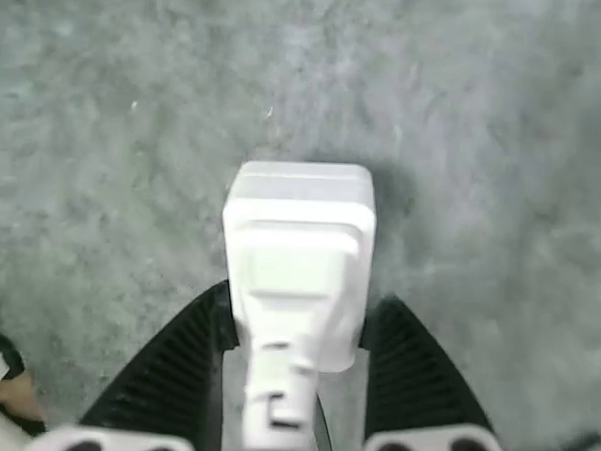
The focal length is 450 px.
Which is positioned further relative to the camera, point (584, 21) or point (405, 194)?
point (405, 194)

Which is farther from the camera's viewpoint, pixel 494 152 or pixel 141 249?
pixel 141 249

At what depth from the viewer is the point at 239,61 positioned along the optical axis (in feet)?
0.381

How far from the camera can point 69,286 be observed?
165mm

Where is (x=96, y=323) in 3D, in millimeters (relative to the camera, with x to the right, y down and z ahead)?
(-75, 36, 173)

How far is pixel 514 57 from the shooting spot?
0.348 feet

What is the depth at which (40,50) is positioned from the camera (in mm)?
122

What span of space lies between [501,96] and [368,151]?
1.41 inches

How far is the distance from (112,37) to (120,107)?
0.018m

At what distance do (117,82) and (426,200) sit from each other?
9.1 cm

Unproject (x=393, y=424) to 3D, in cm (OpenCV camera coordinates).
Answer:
(1.6, 3.5, 8.0)

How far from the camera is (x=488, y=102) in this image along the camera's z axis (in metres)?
0.113

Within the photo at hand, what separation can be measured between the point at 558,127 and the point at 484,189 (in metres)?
0.024

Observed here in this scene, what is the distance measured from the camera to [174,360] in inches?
3.71

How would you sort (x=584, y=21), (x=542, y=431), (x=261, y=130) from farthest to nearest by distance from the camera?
(x=542, y=431) > (x=261, y=130) > (x=584, y=21)

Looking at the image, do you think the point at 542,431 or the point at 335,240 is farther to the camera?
the point at 542,431

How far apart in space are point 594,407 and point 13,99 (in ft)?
0.710

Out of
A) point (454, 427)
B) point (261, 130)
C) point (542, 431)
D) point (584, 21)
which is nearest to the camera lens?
point (454, 427)

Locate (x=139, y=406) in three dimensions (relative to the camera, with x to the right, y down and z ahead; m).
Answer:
(-0.028, 0.032, 0.082)

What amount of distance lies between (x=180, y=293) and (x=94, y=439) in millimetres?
88

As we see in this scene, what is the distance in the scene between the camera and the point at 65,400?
19.7 cm

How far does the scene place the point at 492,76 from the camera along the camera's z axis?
0.358ft

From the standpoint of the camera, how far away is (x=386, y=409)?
8.4 centimetres
